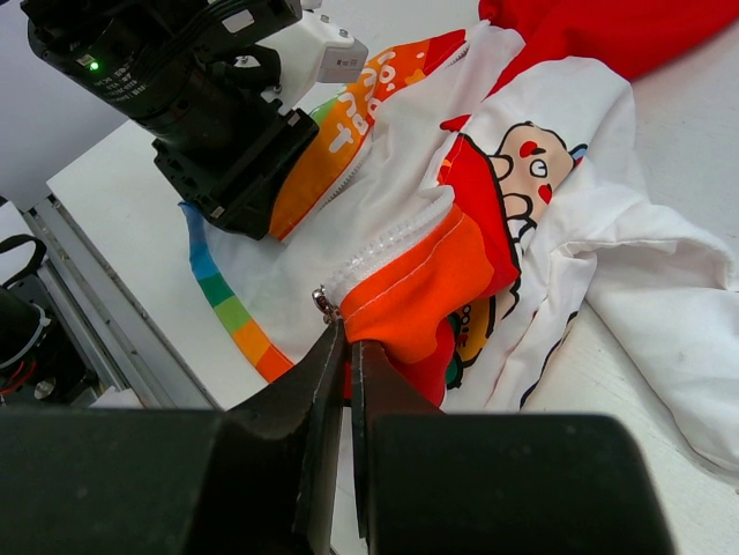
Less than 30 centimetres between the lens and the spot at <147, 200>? No.
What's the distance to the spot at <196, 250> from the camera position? 40.8 centimetres.
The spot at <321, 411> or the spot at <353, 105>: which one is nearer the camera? The spot at <321, 411>.
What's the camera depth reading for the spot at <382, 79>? 42.8 centimetres.
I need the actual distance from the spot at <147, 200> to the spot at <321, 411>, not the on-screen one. 50.9 centimetres.
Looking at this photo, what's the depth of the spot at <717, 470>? 21.5 centimetres.
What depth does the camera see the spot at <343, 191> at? 38.6 centimetres.
